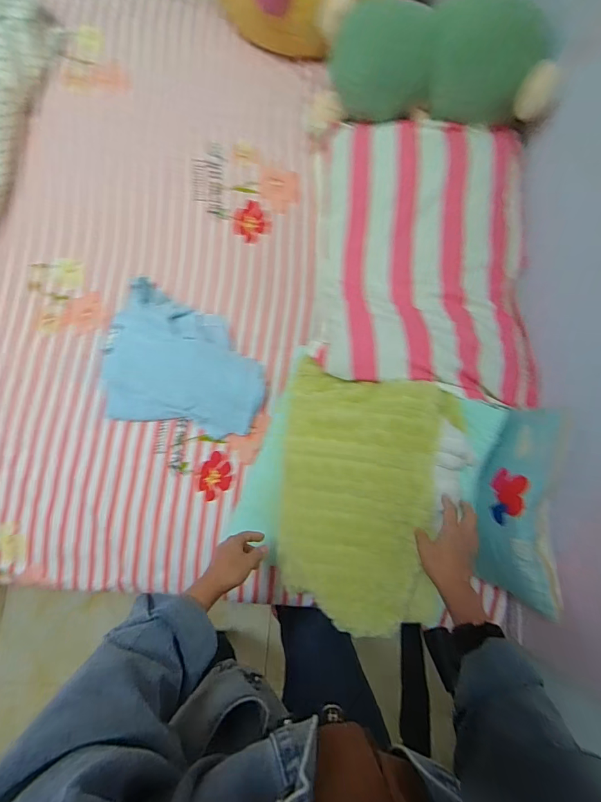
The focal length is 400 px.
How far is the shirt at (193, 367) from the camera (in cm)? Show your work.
Opposite edges: (100, 373), (264, 373)
Actual size ≈ 35.4 cm
Size in the image = 264 - 100 = 164 px
Depth = focal length × actual size / size in the image = 400 × 35.4 / 164 = 86.3 cm
